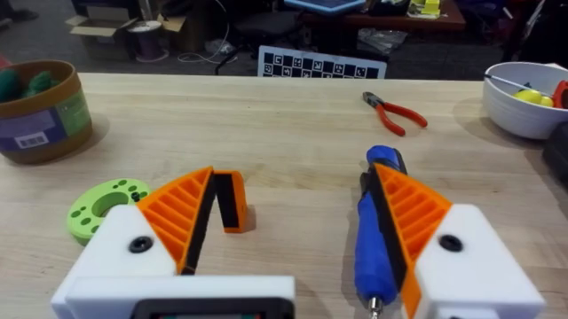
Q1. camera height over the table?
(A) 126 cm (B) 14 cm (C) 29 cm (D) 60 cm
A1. (C) 29 cm

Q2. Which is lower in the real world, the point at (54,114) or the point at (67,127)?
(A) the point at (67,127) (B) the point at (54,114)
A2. (A) the point at (67,127)

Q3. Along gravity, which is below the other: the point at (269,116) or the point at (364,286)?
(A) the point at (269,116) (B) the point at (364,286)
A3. (A) the point at (269,116)

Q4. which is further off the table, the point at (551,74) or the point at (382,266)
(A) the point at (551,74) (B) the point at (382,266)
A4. (A) the point at (551,74)

